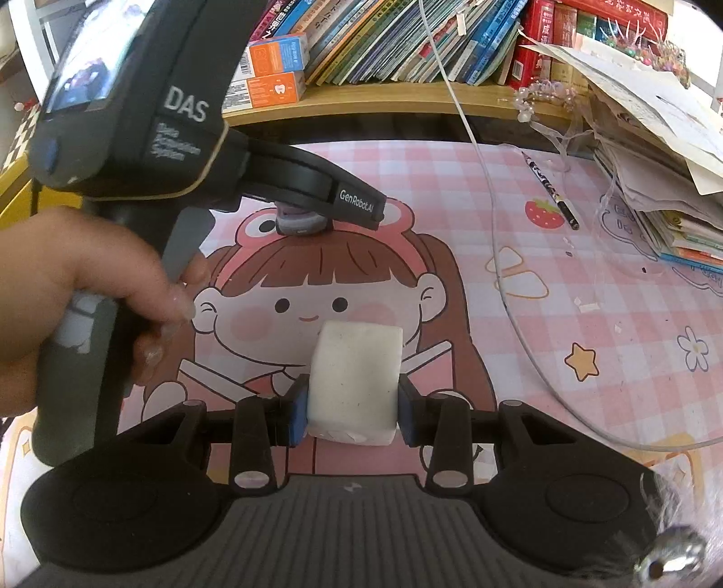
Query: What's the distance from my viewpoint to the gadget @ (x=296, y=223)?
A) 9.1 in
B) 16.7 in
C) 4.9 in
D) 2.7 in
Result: A) 9.1 in
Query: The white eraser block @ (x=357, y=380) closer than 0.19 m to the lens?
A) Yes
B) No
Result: A) Yes
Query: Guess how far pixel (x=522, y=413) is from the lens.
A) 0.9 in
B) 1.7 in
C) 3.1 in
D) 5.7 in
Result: C) 3.1 in
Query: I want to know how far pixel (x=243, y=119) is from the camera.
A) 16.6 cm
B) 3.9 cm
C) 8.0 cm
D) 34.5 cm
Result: D) 34.5 cm
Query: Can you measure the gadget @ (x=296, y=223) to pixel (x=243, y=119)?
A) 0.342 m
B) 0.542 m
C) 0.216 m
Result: C) 0.216 m
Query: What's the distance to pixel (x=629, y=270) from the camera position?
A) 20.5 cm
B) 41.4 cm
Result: A) 20.5 cm
